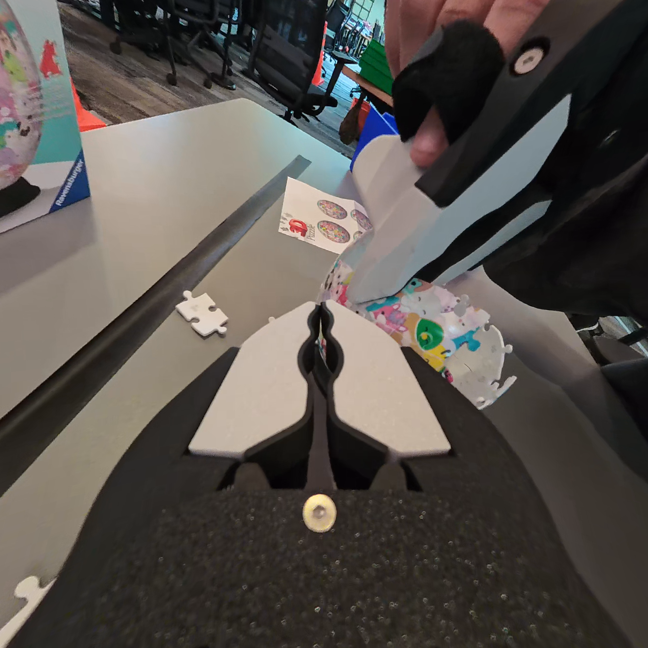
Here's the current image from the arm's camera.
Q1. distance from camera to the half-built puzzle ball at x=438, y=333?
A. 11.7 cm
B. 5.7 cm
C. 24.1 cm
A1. A.

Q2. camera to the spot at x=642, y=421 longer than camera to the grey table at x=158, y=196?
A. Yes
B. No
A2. A.

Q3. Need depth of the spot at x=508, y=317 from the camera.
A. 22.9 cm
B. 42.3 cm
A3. B.

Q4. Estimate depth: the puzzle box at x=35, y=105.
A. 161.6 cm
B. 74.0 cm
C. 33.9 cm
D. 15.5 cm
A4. D.

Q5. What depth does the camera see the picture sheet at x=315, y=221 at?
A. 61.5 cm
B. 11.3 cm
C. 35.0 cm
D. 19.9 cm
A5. C.

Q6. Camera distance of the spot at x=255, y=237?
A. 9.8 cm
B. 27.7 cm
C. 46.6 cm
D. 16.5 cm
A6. B.

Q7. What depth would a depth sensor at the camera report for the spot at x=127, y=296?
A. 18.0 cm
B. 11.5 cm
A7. A.

